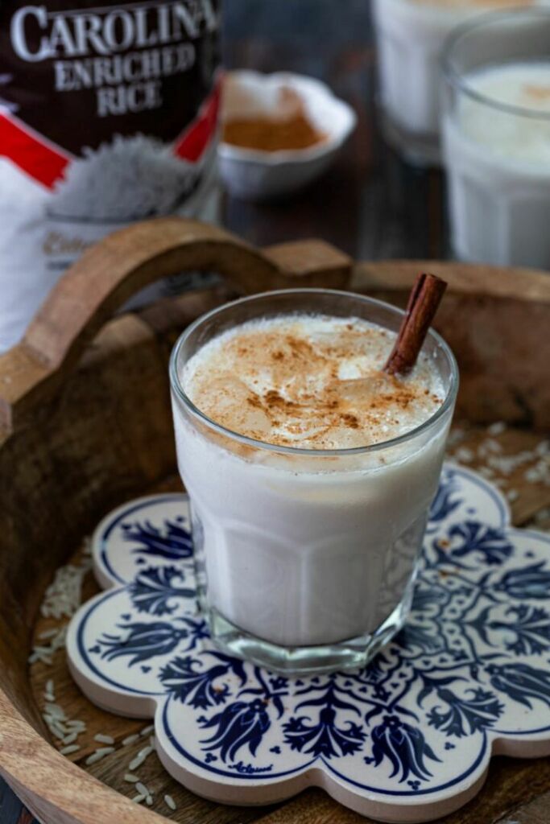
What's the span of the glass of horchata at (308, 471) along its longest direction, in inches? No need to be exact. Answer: Roughly 5 in at its longest.
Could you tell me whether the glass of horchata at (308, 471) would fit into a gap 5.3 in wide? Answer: yes
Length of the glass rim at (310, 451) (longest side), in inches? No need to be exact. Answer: close to 3 in
